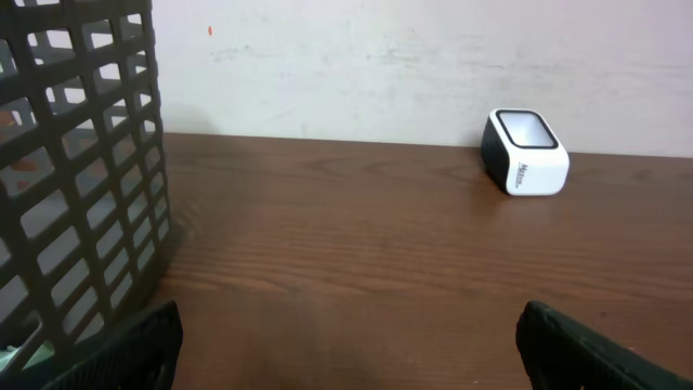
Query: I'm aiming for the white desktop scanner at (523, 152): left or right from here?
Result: Hmm, right.
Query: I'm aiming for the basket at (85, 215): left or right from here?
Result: Hmm, left.
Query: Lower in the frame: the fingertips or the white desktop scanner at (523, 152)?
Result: In the frame, the fingertips appear lower than the white desktop scanner at (523, 152).
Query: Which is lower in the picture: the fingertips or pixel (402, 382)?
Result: Pixel (402, 382) is lower in the picture.
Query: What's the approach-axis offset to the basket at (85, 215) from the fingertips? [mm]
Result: Approximately 100 mm.
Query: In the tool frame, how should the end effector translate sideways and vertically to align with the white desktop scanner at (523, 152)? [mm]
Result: Shift 232 mm to the right and 81 mm down.
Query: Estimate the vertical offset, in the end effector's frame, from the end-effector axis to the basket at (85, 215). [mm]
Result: For the arm to point straight at the basket at (85, 215), its up/down shift in the gripper frame is 24 mm down.
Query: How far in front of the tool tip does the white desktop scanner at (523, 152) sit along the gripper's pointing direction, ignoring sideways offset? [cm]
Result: Roughly 37.4 cm ahead of the tips.
